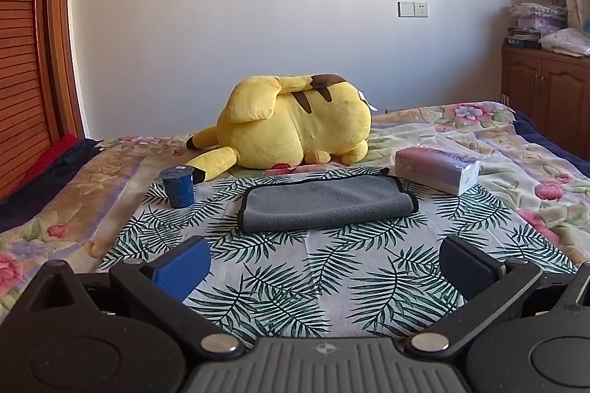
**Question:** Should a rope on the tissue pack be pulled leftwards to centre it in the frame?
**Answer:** Yes.

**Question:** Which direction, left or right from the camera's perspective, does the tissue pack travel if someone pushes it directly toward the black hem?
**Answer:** Left.

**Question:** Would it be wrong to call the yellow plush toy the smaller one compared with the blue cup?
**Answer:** Yes.

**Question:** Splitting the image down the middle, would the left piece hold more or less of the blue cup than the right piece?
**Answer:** More.

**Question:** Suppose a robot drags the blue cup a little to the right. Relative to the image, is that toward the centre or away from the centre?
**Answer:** Toward the centre.

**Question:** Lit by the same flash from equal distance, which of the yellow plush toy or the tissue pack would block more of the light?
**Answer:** The yellow plush toy.

